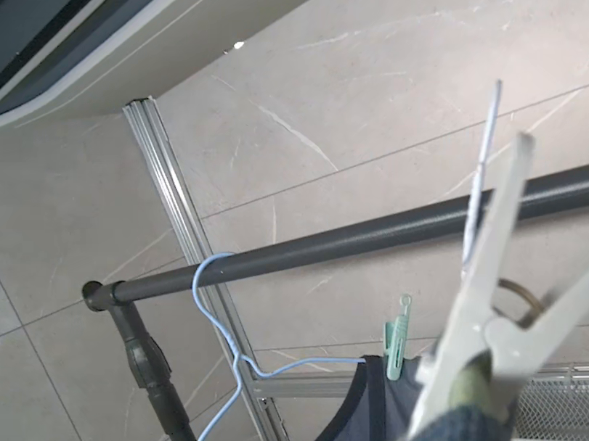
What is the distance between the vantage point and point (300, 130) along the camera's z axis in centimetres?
73.3

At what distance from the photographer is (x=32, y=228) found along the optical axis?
0.81 metres

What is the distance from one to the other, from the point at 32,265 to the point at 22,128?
18.5cm

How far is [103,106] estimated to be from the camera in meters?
0.88

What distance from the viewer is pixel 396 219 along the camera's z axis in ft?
0.90

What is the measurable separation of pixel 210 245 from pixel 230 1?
44.3cm

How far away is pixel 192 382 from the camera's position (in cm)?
91.7

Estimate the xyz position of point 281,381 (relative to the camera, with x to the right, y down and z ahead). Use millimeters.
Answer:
(-18, 280, 917)

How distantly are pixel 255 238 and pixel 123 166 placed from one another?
241mm

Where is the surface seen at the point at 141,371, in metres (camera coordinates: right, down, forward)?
(-0.145, 0.144, 0.533)

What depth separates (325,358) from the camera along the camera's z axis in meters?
0.82

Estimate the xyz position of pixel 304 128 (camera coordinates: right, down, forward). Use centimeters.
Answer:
(2.2, -11.9, 72.7)

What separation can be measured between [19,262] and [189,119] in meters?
0.31

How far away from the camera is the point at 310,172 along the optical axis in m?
0.74

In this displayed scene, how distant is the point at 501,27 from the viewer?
50.6cm

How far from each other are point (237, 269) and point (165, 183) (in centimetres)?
57.8

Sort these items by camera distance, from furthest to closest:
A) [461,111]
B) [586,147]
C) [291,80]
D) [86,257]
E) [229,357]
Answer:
1. [229,357]
2. [86,257]
3. [291,80]
4. [461,111]
5. [586,147]

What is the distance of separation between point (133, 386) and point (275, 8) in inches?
22.74

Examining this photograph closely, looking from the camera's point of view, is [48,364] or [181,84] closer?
[48,364]

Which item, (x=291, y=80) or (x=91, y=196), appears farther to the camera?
(x=91, y=196)

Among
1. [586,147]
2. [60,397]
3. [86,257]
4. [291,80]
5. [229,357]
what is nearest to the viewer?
[586,147]

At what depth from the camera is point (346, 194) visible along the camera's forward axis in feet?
2.33
